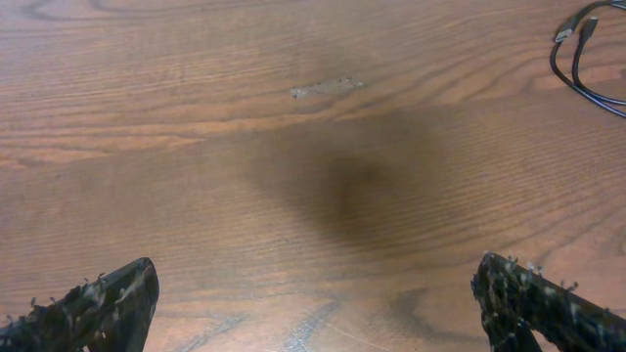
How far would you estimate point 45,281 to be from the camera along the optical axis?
294mm

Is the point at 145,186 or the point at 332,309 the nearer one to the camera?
the point at 332,309

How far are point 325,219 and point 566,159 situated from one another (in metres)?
0.25

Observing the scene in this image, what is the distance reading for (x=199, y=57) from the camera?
0.39m

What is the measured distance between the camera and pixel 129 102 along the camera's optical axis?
14.47 inches

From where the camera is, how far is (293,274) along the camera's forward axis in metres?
0.29

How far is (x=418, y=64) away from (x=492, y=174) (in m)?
0.15

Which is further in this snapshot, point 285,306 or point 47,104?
point 47,104

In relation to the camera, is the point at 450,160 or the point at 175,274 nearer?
the point at 175,274

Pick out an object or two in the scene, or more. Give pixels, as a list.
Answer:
- black cord [573, 72]

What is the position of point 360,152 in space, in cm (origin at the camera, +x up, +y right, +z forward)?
(2.3, 5.2, 33.0)

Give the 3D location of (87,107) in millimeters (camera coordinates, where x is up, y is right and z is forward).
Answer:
(79, -260, 367)

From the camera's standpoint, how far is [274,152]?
335 mm

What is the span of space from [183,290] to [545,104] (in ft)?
1.37

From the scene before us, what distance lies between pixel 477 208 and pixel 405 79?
0.531 feet

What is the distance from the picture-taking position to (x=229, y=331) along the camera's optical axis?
272mm

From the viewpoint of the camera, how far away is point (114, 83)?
14.90 inches

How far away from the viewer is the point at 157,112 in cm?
36.0
